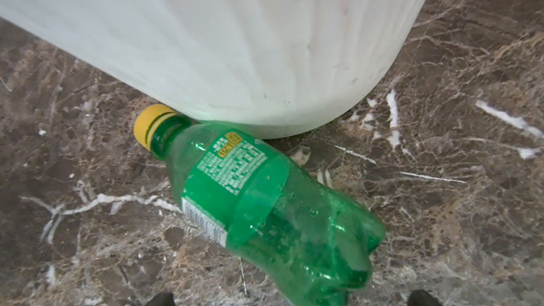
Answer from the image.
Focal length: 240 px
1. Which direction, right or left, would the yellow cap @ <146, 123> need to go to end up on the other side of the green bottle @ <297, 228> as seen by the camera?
Right
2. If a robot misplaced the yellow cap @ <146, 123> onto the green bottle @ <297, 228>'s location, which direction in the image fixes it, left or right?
Left
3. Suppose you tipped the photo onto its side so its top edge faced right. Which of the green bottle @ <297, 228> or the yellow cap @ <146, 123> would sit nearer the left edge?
The green bottle
